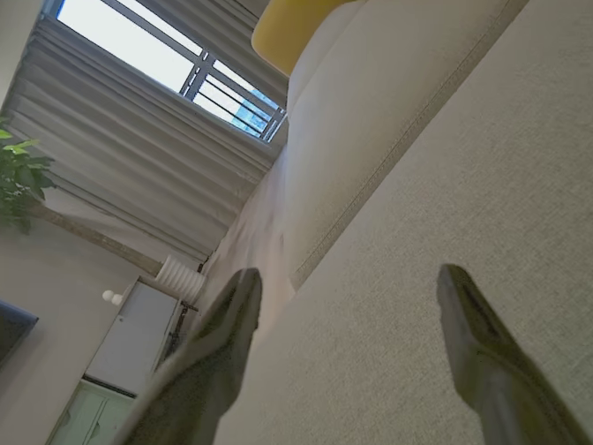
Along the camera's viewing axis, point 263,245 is 259.0cm out.
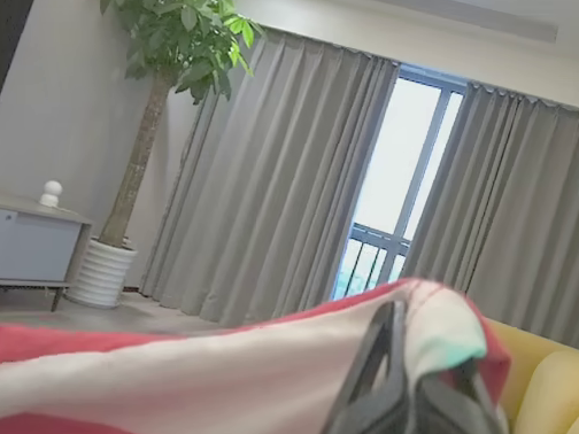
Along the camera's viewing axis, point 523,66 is 349.1cm out.
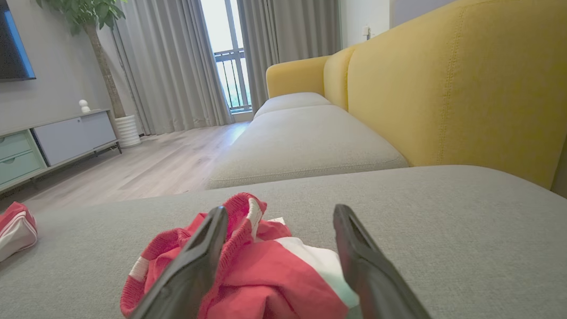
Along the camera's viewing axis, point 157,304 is 6.4cm out.
